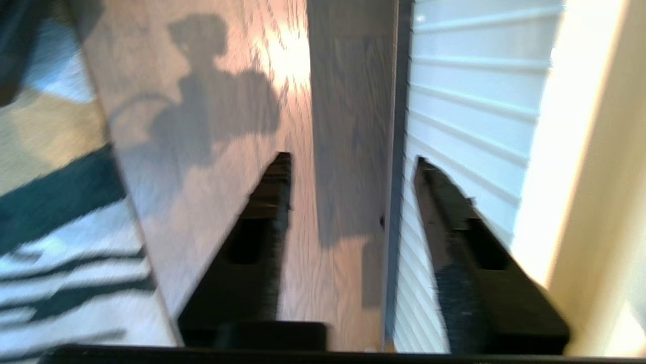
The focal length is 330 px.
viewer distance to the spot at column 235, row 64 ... 49.6 cm
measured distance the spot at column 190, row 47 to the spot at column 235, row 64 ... 6.9 cm
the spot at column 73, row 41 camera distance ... 44.8 cm
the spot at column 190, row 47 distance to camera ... 47.7 cm
